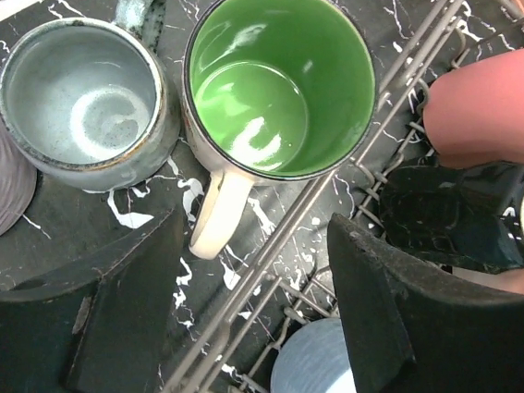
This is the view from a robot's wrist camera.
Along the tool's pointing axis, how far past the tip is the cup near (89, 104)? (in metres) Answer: 0.108 m.
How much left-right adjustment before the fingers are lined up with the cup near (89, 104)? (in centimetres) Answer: 11.2 cm to the left.
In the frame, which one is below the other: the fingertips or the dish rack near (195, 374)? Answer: The dish rack near (195, 374).
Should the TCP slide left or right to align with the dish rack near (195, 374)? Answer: Left.
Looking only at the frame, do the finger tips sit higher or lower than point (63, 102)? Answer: Lower.
